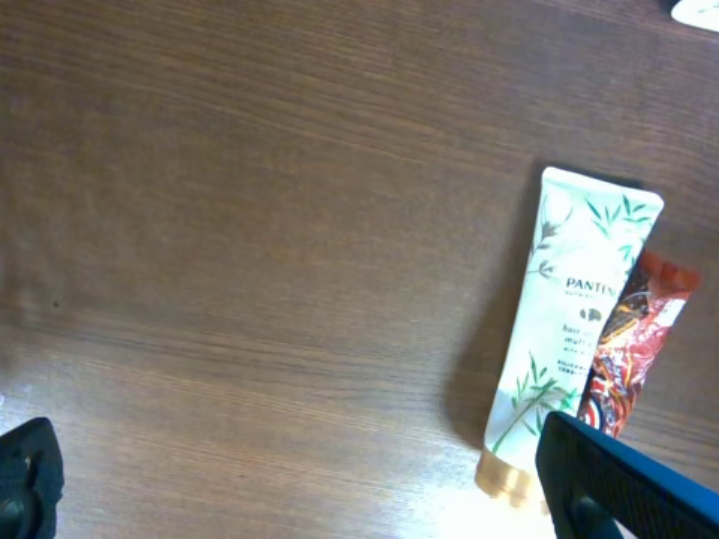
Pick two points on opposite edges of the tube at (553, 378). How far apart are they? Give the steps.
True size ~ 21.1 cm
Endpoints: (520, 506), (604, 181)
Size in the image = sqrt((604 - 520)**2 + (506 - 181)**2) = 336 px
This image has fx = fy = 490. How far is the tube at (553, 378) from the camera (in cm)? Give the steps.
Distance from the camera = focal length * true size / size in the image = 490 * 21.1 / 336 = 30.8 cm
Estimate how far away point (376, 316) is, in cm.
33.1
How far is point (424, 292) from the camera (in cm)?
32.7
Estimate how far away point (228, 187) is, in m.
0.313
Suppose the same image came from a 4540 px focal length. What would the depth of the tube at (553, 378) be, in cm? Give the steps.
Distance from the camera = focal length * true size / size in the image = 4540 * 21.1 / 336 = 285.1 cm
